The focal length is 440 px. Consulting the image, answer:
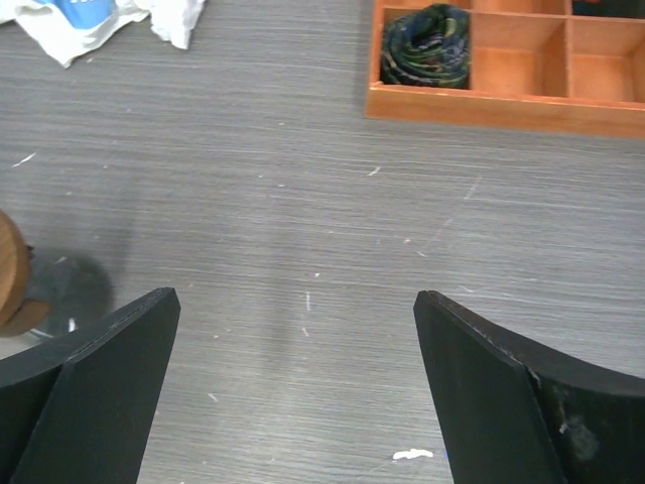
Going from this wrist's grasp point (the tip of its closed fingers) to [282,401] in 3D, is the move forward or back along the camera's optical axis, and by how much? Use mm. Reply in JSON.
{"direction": "forward", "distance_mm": 214}

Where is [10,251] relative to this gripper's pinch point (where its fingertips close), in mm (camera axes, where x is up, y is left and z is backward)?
(14, 174, -98)

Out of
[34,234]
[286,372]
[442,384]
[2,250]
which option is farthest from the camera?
[34,234]

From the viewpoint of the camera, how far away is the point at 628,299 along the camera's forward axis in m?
0.39

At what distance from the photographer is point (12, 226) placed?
0.26 metres

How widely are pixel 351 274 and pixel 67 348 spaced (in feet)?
1.02

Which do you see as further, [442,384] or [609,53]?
[609,53]

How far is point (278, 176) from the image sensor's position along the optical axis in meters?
0.41

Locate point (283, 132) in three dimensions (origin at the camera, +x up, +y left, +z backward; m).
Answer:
(0.106, 0.038, -0.424)

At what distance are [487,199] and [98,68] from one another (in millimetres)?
410

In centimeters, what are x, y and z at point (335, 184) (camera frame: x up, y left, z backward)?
(5.4, -1.1, -41.2)

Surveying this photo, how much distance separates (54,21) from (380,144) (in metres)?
0.35

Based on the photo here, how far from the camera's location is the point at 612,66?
1.448ft

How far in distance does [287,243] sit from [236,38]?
22.7 cm

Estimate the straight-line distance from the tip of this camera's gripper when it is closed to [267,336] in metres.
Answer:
0.24

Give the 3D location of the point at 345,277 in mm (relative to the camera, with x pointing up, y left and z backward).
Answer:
(-32, -20, -390)

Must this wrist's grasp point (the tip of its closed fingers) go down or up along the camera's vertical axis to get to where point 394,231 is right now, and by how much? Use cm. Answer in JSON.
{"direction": "up", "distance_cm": 3.0}

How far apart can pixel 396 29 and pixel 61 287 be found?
1.237 feet

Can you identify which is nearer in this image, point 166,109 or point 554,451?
point 554,451

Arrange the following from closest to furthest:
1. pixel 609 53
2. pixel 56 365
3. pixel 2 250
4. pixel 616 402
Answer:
pixel 616 402 → pixel 56 365 → pixel 2 250 → pixel 609 53

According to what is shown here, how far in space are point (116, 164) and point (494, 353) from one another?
41.1 centimetres

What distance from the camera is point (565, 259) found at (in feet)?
1.30

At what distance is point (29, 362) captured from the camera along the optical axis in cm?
8.1

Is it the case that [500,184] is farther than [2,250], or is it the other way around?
[500,184]

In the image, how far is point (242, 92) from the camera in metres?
0.43

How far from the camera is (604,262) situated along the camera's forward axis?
1.302 feet

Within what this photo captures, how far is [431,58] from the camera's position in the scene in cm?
37.8
